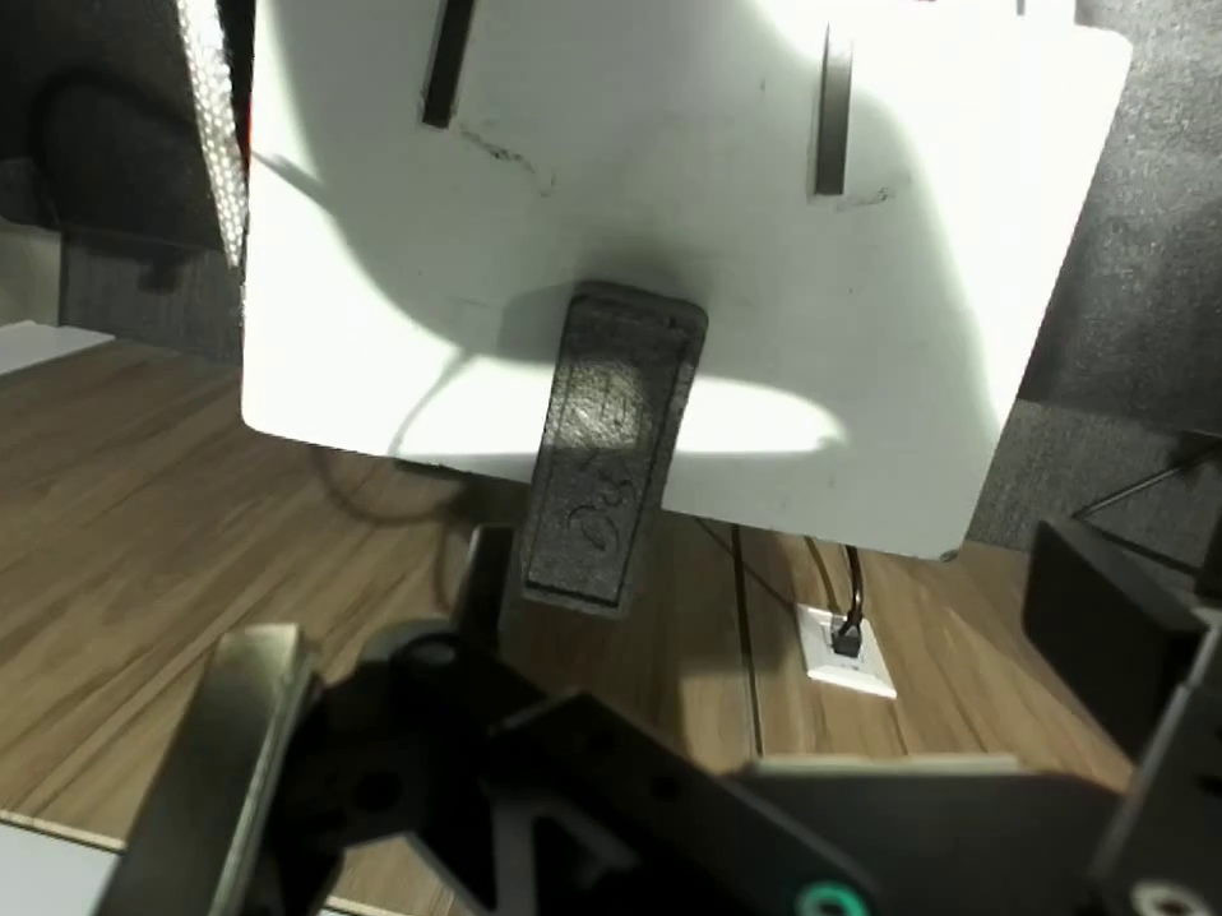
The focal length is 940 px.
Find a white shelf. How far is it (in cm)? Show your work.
Location: (791, 292)
Edges: (248, 252), (1054, 280)
Span in pixels = √((1054 − 248)² + (280 − 252)²) = 806 px
True span ≈ 31.0 cm
Distance from the camera = focal length × true span ÷ span in pixels = 940 × 31.0 ÷ 806 = 36.2 cm
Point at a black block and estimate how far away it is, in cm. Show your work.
Location: (614, 447)
Edges: (574, 609), (643, 290)
Span in pixels = √((643 − 574)² + (609 − 290)²) = 326 px
True span ≈ 12.6 cm
Distance from the camera = focal length × true span ÷ span in pixels = 940 × 12.6 ÷ 326 = 36.3 cm
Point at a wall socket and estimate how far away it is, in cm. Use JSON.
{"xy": [865, 669], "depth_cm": 92.0}
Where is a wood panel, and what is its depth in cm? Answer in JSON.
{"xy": [116, 576], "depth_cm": 77.4}
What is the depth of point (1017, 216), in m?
0.34
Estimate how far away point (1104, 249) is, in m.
0.40
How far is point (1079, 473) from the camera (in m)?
1.34
